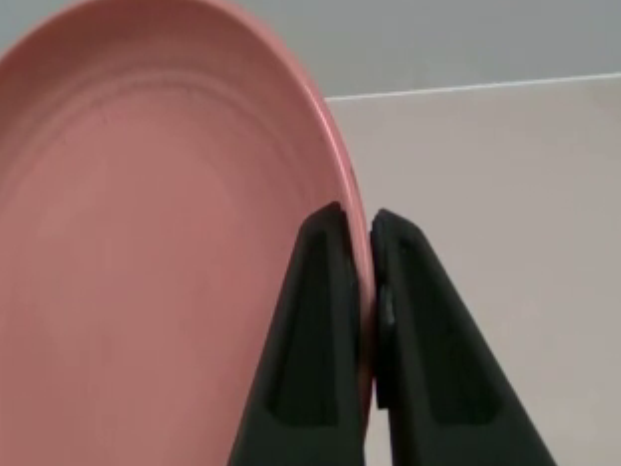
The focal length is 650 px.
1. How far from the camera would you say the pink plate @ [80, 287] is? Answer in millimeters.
About 173 millimetres.
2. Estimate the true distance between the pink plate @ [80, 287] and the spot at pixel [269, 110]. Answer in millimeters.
About 75 millimetres.
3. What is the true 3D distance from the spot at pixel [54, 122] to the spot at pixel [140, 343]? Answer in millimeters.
About 68 millimetres.
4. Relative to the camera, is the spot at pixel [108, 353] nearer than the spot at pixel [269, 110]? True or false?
False.
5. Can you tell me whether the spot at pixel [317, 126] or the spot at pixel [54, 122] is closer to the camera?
The spot at pixel [317, 126].
